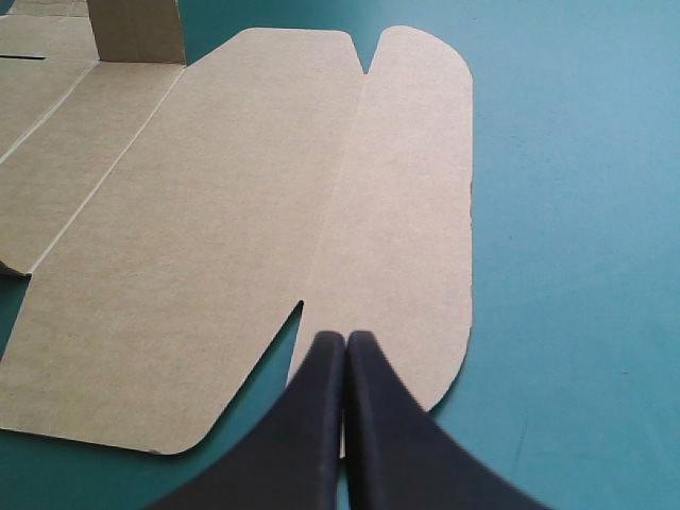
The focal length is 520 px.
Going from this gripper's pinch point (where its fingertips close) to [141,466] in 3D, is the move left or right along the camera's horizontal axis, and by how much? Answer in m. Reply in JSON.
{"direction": "left", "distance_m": 0.095}

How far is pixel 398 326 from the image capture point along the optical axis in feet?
0.992

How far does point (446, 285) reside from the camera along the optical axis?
32.2cm

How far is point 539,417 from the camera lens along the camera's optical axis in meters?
0.263

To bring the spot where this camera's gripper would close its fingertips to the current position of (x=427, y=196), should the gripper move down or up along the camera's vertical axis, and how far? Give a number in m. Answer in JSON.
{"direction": "up", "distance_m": 0.057}

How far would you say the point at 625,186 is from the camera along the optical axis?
38.1cm

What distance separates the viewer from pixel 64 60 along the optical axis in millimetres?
540

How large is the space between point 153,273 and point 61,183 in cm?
13.0

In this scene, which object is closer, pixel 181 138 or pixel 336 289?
pixel 336 289

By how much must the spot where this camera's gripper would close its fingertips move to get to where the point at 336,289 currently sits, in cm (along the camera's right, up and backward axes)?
(-0.3, -0.4, -20.1)

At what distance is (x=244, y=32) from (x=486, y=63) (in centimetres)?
25.9

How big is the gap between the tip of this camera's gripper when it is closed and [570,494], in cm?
17.7

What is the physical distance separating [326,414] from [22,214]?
1.228ft

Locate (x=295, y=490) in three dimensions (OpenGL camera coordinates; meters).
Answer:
(-0.005, -0.031, -0.062)

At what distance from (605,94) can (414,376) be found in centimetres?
33.3

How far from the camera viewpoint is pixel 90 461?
0.256 metres

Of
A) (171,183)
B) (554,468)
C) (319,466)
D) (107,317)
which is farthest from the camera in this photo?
(171,183)

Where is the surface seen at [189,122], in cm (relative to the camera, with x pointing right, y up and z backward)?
(-13.0, 9.4, -45.8)

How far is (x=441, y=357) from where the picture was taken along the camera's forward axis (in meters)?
0.288

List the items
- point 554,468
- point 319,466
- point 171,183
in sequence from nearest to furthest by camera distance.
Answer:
point 319,466 < point 554,468 < point 171,183

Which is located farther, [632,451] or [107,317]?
[107,317]

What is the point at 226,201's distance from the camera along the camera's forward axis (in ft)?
1.260

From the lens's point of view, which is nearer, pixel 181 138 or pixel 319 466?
pixel 319 466

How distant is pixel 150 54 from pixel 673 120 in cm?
47.8

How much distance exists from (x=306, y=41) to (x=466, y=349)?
388 millimetres

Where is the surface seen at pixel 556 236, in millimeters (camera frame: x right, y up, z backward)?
(143, -4, -348)

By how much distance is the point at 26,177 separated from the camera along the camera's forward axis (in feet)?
1.342
